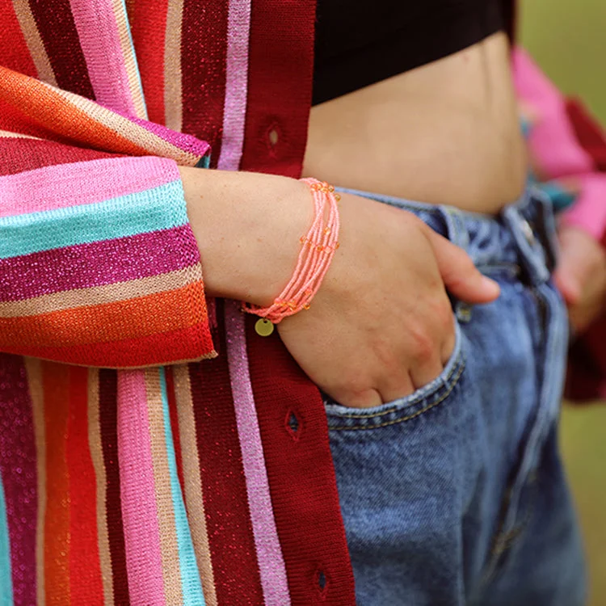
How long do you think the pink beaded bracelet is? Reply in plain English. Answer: The overall length of the pink beaded bracelet works out to 6.7 cm.
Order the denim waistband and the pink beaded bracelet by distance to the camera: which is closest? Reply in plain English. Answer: Comparing the denim waistband with the pink beaded bracelet, the nearer to the camera is the pink beaded bracelet.
